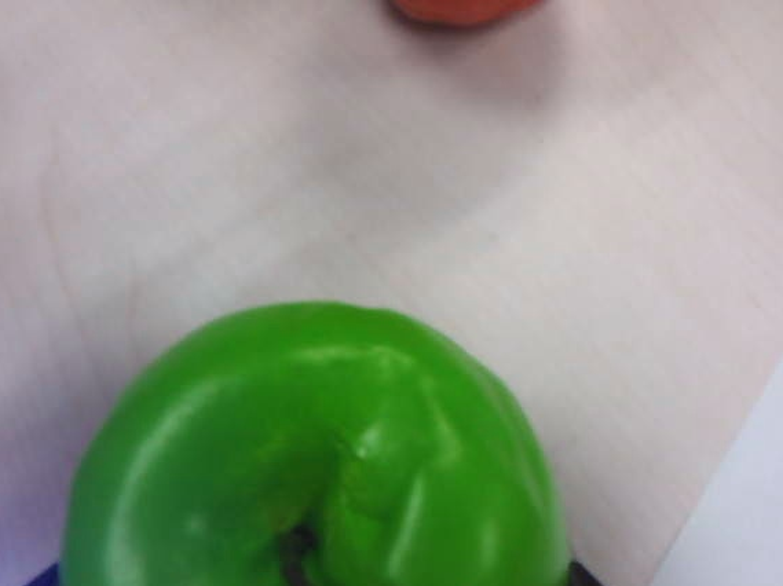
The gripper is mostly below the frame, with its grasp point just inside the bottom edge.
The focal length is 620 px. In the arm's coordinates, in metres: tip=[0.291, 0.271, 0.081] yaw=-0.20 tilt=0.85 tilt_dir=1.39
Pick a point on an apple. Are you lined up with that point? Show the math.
Apple: at (313, 483)
Going straight down, the gripper lands at: (316, 571)
Error right in the picture: about 0.001 m
Error up in the picture: about 0.012 m
Picture right, in the arm's axes = (cos(yaw), sin(yaw)) = (cos(-0.20), sin(-0.20)) = (0.980, -0.199)
Picture up, in the arm's axes = (-sin(yaw), cos(yaw)) = (0.199, 0.980)
Move = error right * picture right + error up * picture up = 0.001 * (0.980, -0.199) + 0.012 * (0.199, 0.980) = (0.003, 0.012) m
Goal = tip + move = (0.291, 0.271) + (0.003, 0.012) = (0.294, 0.283) m
Length of the move = sqrt(0.003^2 + 0.012^2) = 0.012 m
Lined up (within 0.02 m)? 0.012 < 0.02, so yes
